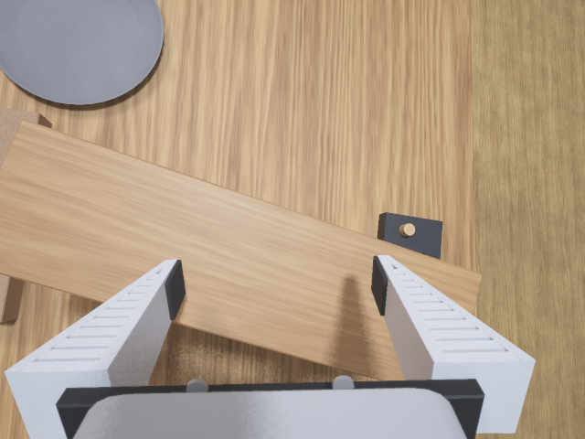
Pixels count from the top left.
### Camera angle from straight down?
13°

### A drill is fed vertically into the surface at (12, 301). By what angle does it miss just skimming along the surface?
0°

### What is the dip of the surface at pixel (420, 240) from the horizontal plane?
0°

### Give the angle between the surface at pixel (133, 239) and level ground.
0°

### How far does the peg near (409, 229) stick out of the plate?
0.9cm

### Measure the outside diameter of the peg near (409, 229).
1.1cm

